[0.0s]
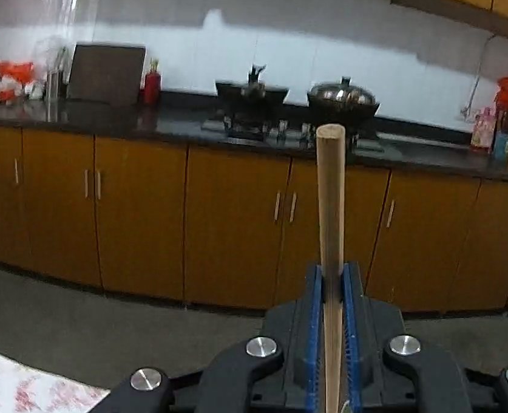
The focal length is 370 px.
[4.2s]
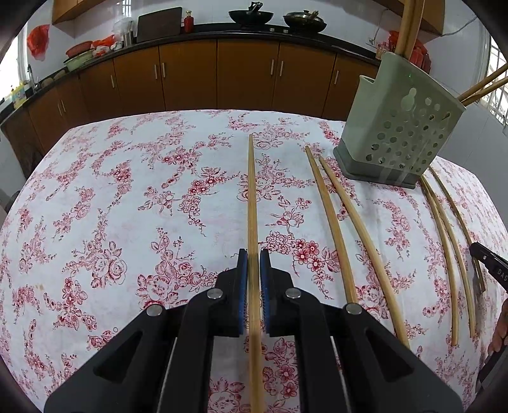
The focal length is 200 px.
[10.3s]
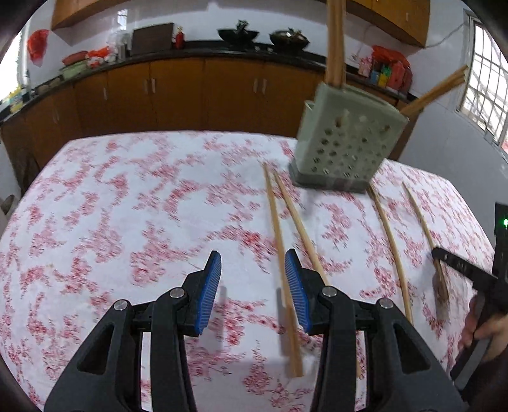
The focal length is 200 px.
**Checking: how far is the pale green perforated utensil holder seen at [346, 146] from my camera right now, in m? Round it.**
The distance from the camera to the pale green perforated utensil holder seen at [346, 146] is 0.2 m.

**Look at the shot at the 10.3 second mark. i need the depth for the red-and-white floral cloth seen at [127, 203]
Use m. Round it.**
The range from the camera to the red-and-white floral cloth seen at [127, 203] is 0.2 m.

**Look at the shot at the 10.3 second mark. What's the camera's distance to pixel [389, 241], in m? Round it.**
Relative to the camera, pixel [389, 241] sits at a depth of 0.2 m.

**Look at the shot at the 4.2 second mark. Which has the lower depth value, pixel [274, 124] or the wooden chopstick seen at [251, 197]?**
Of pixel [274, 124] and the wooden chopstick seen at [251, 197], the one in front from the camera's view is the wooden chopstick seen at [251, 197].

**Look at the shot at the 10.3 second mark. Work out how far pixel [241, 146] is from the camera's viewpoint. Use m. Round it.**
Along the camera's viewing axis, pixel [241, 146] is 0.3 m out.

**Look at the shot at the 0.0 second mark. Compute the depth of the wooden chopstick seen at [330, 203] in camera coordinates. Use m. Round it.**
The wooden chopstick seen at [330, 203] lies at roughly 0.1 m from the camera.

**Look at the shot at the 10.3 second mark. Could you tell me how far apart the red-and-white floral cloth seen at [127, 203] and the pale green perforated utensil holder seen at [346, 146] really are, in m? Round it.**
The 3D distance between the red-and-white floral cloth seen at [127, 203] and the pale green perforated utensil holder seen at [346, 146] comes to 0.3 m.

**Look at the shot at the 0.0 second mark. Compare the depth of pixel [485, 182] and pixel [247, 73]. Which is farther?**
Between pixel [485, 182] and pixel [247, 73], the object deeper in the scene is pixel [247, 73].

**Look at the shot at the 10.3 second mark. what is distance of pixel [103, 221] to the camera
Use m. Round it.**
Looking through the camera, pixel [103, 221] is about 0.2 m away.

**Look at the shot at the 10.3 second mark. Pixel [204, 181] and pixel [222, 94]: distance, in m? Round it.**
Pixel [204, 181] and pixel [222, 94] are 1.2 m apart.

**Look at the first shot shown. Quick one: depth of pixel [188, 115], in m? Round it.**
Pixel [188, 115] appears at a camera distance of 1.6 m.

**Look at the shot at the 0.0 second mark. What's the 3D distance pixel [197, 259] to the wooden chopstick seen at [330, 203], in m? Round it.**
The actual distance between pixel [197, 259] and the wooden chopstick seen at [330, 203] is close to 1.4 m.

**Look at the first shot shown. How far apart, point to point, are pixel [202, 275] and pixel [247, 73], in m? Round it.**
A straight line from pixel [202, 275] to pixel [247, 73] would be 1.0 m long.

